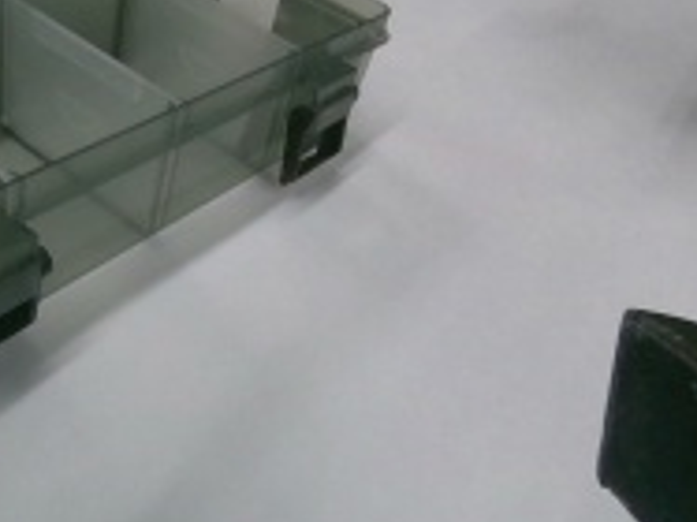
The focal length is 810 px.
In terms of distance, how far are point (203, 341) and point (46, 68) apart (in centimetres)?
8.1

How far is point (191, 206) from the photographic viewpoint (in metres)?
0.21

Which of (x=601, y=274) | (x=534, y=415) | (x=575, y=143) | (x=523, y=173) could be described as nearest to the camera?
(x=534, y=415)

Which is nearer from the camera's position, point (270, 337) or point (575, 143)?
point (270, 337)

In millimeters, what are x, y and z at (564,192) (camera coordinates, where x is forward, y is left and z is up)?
(288, -70, 22)

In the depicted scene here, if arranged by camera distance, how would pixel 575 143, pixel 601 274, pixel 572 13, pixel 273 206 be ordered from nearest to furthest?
pixel 273 206 → pixel 601 274 → pixel 575 143 → pixel 572 13

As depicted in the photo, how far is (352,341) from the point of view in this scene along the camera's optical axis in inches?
7.99

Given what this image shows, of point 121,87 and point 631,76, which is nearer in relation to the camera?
point 121,87

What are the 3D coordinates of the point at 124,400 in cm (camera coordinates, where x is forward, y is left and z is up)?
(16.7, 4.8, -3.0)

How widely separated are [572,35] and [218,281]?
0.835ft

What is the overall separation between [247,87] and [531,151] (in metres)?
0.14

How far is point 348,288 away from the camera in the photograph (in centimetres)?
21.7

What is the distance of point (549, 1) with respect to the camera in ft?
1.37

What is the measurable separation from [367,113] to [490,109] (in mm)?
54

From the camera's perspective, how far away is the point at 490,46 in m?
0.36

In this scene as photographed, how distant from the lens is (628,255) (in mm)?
272

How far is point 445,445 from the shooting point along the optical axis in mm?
188

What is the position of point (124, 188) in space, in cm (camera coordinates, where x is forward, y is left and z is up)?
(17.8, 5.1, 1.6)

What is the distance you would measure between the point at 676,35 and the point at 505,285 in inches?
9.78

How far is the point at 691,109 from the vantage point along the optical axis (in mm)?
368

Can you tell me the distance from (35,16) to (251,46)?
0.193ft

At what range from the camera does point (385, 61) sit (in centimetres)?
32.1

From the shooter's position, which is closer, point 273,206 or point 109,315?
point 109,315
